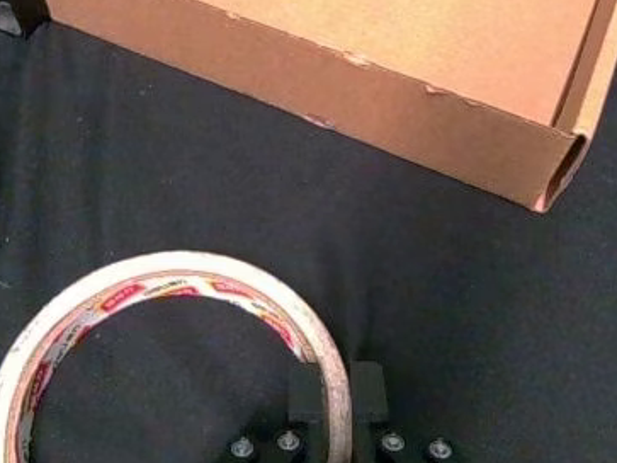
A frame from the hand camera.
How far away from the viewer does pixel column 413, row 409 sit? I'd estimate 18.4 cm.
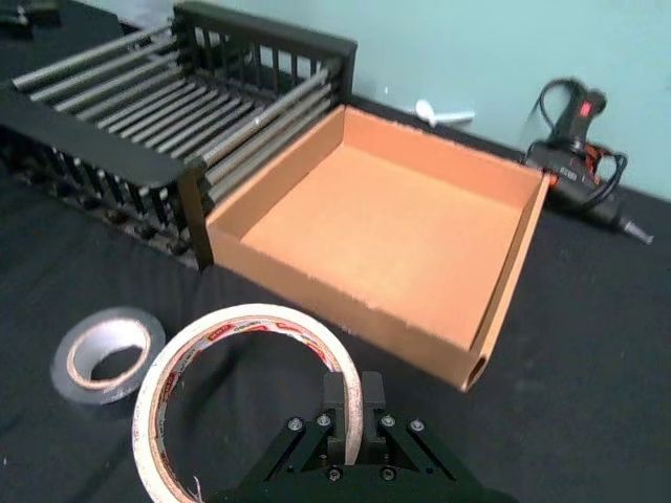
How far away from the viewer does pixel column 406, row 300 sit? I'd estimate 29.3 cm.
